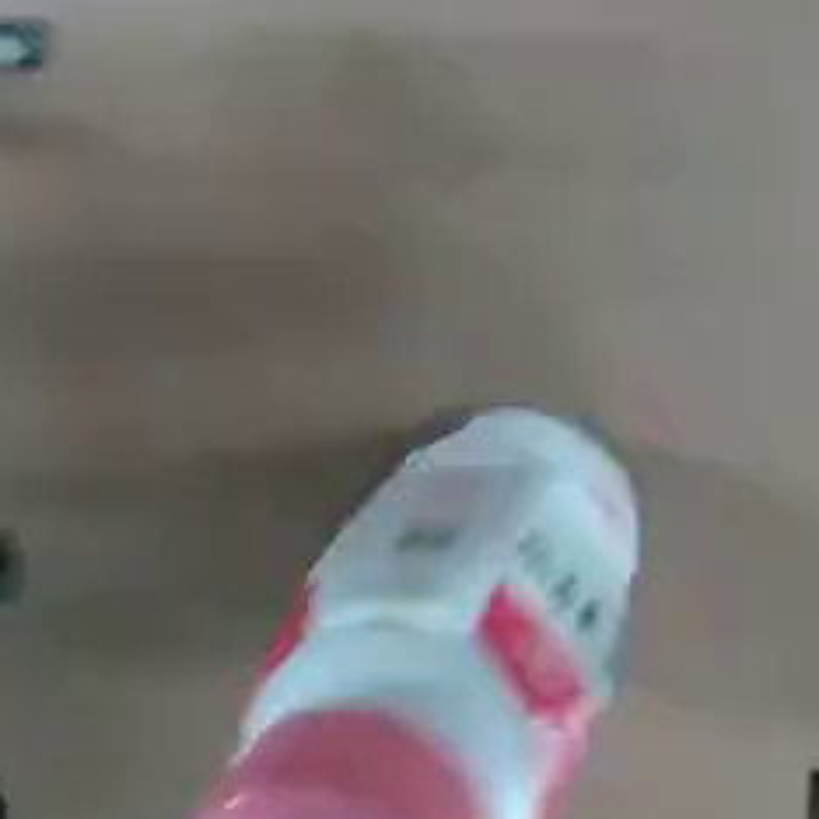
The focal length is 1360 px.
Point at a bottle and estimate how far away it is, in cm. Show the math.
Location: (439, 673)
Endpoints: (266, 663), (550, 801)
Size in pixels = √((550 - 266)² + (801 - 663)²) = 316 px
Actual size ≈ 4.8 cm
Distance from the camera = focal length · actual size / size in pixels = 1360 · 4.8 / 316 = 20.7 cm
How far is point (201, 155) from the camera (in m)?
0.37
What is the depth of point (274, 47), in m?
0.36
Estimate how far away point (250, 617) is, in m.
0.38
